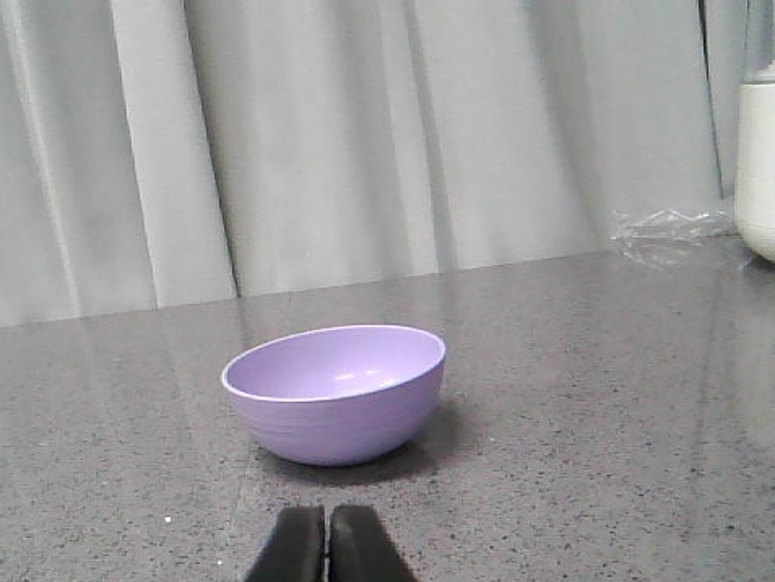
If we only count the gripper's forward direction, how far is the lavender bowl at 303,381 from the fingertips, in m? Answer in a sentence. The forward distance from the fingertips along the gripper's axis to the lavender bowl at 303,381 is 0.388 m.
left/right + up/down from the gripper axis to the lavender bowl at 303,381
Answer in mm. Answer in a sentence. Aligning the claw with the lavender bowl at 303,381 in the tool frame takes 13 mm left and 129 mm down.
